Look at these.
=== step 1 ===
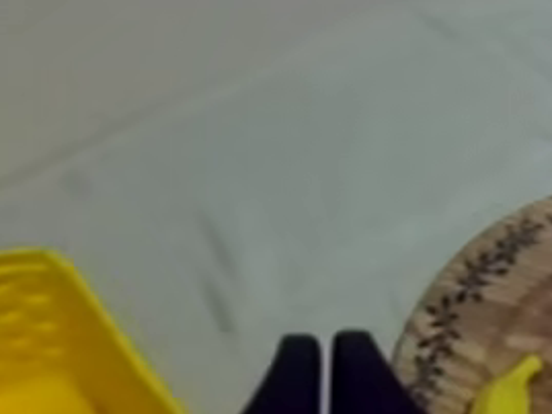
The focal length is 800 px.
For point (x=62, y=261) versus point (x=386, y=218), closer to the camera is point (x=62, y=261).
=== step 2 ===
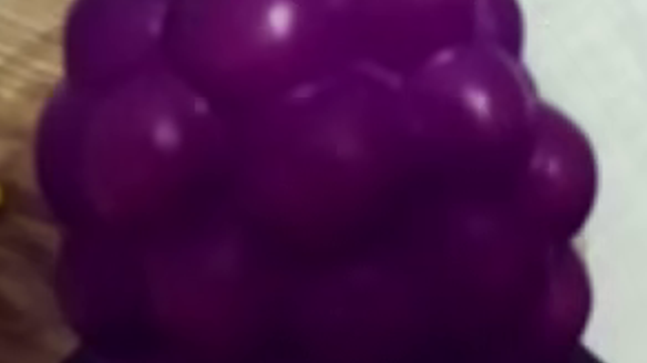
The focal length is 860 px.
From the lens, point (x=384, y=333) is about 9.4cm away.
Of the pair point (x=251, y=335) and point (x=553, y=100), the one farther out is point (x=553, y=100).
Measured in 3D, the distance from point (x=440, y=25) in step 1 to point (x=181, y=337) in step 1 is 34.7cm.
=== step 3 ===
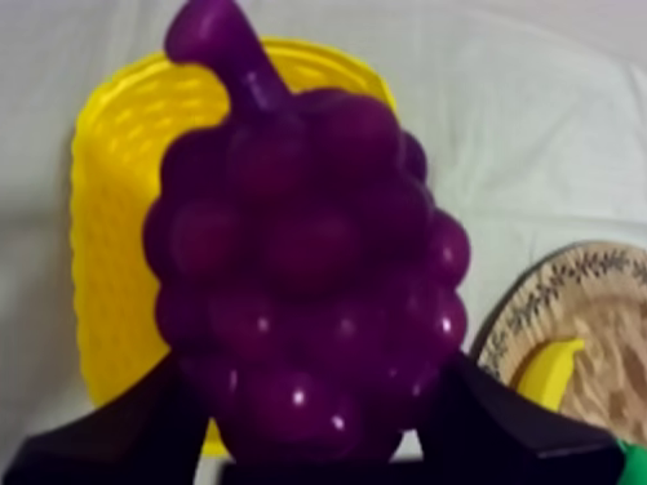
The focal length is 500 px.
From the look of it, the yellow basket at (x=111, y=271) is 27.0cm from the camera.
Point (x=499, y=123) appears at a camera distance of 43.7cm.
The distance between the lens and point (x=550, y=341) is 39.6cm.
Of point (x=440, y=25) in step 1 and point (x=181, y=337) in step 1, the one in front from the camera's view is point (x=181, y=337) in step 1.
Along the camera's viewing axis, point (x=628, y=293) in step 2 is 36.7cm out.
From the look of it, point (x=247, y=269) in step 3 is 9.3cm from the camera.
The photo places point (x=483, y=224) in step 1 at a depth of 53.0cm.
